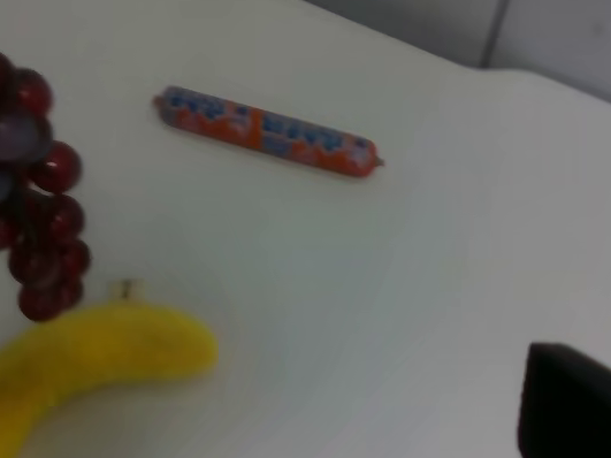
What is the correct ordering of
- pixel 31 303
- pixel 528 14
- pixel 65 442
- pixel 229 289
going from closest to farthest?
pixel 31 303 → pixel 65 442 → pixel 229 289 → pixel 528 14

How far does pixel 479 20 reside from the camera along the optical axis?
0.53 meters

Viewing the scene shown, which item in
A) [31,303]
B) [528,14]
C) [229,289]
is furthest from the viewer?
[528,14]

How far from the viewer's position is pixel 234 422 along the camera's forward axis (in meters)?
0.39

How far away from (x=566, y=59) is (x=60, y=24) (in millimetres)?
370

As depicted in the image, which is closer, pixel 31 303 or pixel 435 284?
pixel 31 303

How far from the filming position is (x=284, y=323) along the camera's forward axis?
16.65 inches

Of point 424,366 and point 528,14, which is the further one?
point 528,14

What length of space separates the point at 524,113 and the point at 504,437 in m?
0.23

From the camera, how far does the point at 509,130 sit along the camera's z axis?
1.643 ft

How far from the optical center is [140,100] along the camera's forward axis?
1.640ft

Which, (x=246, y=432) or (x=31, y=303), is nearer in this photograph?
(x=31, y=303)

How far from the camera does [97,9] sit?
53.5cm

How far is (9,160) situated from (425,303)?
271 millimetres

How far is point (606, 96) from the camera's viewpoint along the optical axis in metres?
0.53

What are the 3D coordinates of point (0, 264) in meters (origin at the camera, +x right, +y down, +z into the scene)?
(-0.186, 0.022, 0.432)

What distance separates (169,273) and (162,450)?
4.24 inches

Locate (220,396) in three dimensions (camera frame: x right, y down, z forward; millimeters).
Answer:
(-49, 96, 400)

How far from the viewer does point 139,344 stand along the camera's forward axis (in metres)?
0.37

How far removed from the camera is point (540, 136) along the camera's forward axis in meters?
0.50

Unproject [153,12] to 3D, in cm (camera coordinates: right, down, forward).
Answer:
(-11.3, -16.1, 53.6)

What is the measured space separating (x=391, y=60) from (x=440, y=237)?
14.9 centimetres

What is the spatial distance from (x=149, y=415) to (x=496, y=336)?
0.684ft
